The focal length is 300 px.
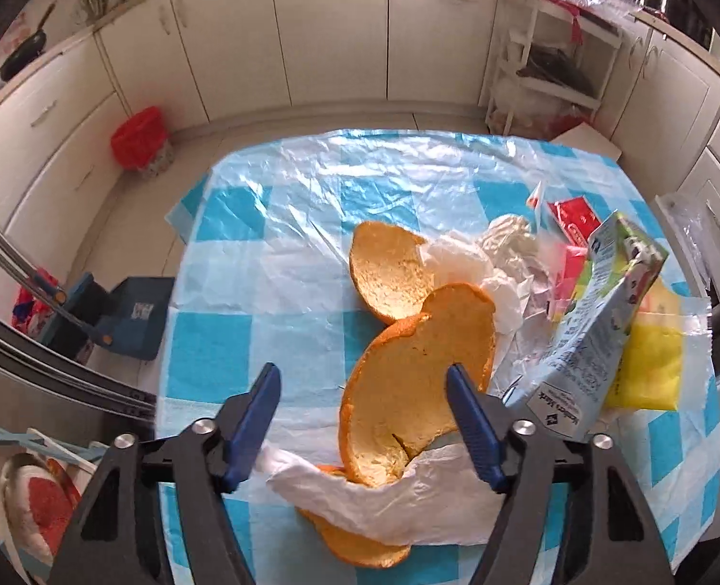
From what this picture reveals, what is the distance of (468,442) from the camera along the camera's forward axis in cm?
8.3

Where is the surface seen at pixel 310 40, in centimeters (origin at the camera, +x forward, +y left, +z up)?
(72.2, 16.9, 85.8)

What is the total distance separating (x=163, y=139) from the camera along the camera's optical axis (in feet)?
2.851

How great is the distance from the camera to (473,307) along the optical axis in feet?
0.431

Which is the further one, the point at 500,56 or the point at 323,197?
the point at 500,56

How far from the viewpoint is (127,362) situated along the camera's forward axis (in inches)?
22.90

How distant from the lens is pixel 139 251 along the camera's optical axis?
753mm

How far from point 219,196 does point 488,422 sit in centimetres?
24.3

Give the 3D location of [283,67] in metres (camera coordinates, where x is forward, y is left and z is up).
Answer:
(0.809, 0.278, 0.812)

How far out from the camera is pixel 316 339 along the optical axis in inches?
6.63

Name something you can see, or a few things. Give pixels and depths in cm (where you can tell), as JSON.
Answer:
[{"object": "blue dustpan", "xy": [123, 315], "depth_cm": 59.0}, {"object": "crushed drink carton", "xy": [598, 325], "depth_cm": 9.6}, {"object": "red-lined small bin", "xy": [140, 141], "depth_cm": 76.6}, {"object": "blue-checked table", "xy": [248, 315], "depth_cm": 17.4}, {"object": "yellow wrapper", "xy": [650, 363]}]

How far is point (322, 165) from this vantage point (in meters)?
0.236

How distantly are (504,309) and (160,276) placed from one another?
0.857 m

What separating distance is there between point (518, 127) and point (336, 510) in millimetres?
1097

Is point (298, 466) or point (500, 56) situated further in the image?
point (500, 56)

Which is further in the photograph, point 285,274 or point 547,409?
point 285,274

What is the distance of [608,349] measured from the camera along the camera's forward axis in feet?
0.317

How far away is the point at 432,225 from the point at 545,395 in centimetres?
14.2
